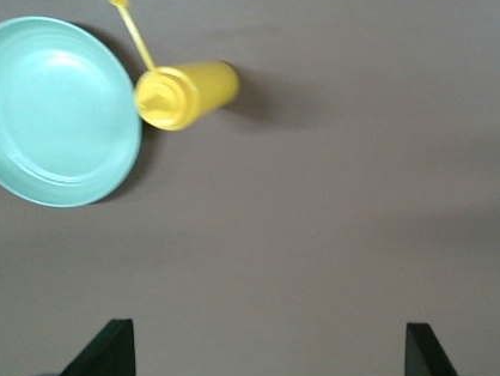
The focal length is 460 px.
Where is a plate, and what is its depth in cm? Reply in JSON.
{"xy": [50, 122], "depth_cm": 50.0}
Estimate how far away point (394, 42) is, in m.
0.451
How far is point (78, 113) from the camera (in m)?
0.494
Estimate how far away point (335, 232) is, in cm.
50.5
